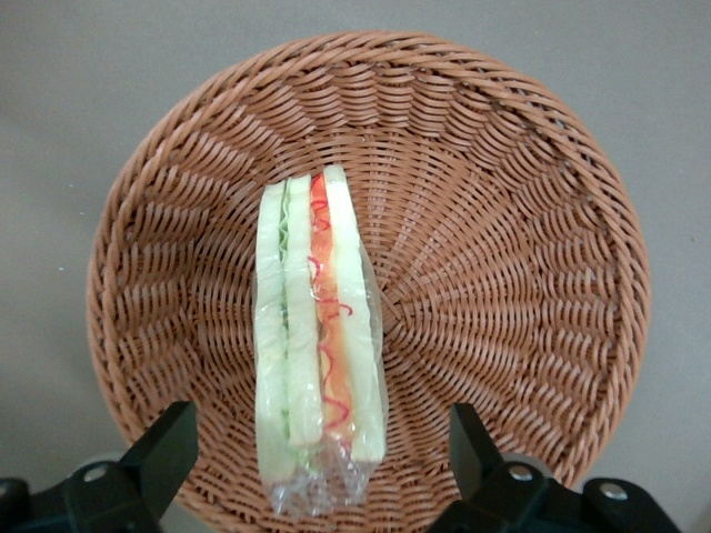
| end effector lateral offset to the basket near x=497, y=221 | right: 9.5 cm |
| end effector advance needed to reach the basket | 10.4 cm |
